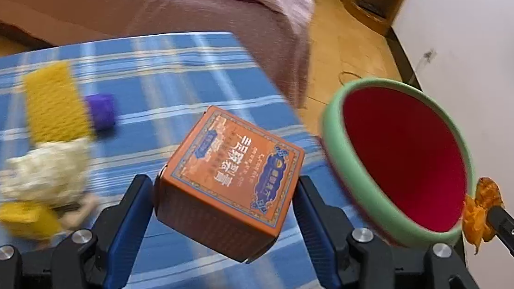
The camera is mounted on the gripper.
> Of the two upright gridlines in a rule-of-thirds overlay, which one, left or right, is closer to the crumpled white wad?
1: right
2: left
2
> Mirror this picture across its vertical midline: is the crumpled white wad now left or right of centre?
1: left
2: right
2
